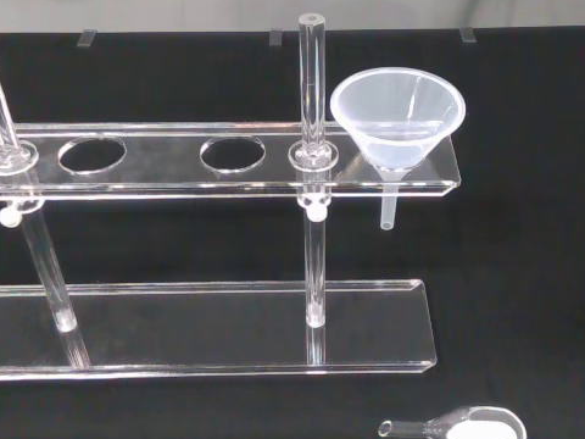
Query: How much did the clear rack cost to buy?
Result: The photo can't tell us what the rack cost.
Query: ok so the funnel @ 397,120 and point 332,217, which one is further away from the camera in this shot
Result: Point 332,217.
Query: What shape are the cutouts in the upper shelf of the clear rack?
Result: Round holes
Query: what depth is point 577,318 at
Result: 0.641 metres.
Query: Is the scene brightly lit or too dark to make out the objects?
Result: Brightly lit
